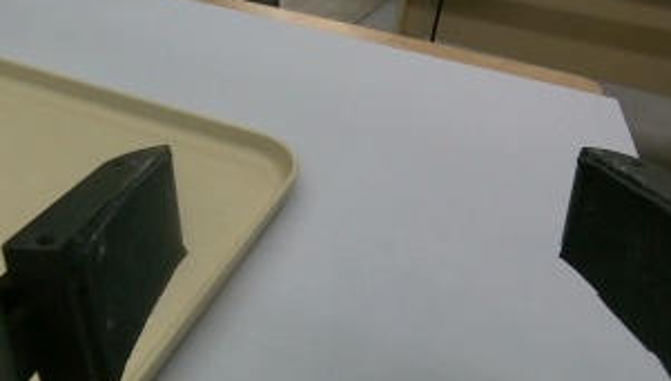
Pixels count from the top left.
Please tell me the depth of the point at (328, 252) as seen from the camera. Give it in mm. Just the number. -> 222
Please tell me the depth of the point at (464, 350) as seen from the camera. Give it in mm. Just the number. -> 185
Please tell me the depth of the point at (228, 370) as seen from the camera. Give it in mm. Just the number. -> 170
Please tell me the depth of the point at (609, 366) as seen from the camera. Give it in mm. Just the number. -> 185
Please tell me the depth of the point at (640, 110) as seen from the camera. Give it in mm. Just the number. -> 1949
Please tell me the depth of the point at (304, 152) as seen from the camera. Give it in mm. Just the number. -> 287
